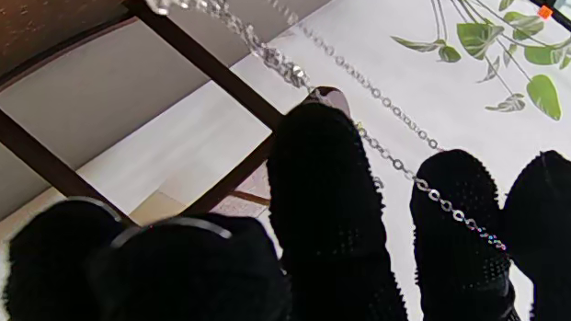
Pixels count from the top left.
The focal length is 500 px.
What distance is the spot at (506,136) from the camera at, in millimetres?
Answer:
approx. 779 mm
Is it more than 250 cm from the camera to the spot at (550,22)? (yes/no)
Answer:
no
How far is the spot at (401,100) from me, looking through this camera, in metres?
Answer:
approx. 0.762 m
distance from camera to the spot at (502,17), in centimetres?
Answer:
approx. 97.5 cm
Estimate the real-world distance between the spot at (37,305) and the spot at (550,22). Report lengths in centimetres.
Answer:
approx. 114.8 cm
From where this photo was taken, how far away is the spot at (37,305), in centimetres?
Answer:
approx. 7.5 cm
